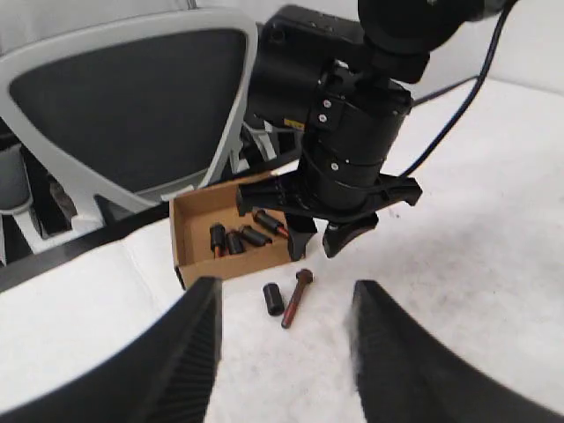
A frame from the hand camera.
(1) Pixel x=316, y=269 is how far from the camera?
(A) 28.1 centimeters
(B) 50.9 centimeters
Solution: B
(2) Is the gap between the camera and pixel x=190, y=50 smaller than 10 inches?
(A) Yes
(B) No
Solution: B
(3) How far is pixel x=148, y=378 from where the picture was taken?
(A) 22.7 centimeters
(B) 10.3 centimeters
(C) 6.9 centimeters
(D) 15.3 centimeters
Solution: C
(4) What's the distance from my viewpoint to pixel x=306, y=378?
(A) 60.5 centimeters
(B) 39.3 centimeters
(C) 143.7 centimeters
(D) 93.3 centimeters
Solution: B
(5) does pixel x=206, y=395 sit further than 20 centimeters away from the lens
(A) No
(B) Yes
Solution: A
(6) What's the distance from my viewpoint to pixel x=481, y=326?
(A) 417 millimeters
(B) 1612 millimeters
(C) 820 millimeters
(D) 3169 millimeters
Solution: A
